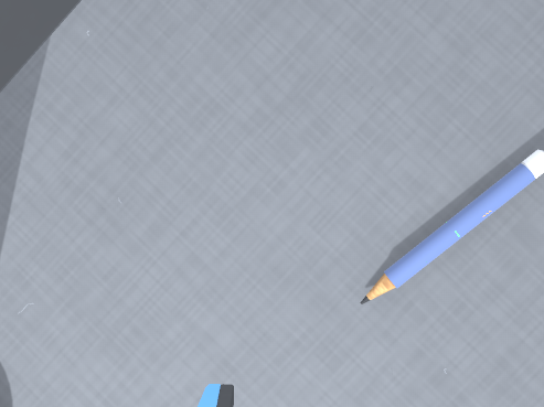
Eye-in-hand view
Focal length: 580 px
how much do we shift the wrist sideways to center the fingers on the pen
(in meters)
Approximately 0.053 m to the right.
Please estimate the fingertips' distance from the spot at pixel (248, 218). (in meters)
It measures 0.211 m.
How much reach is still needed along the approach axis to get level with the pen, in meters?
Around 0.177 m to go.
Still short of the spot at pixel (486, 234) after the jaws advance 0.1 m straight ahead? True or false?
True.
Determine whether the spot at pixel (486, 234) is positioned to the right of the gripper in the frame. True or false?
True.
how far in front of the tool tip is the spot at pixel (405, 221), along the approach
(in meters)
Something like 0.188 m.
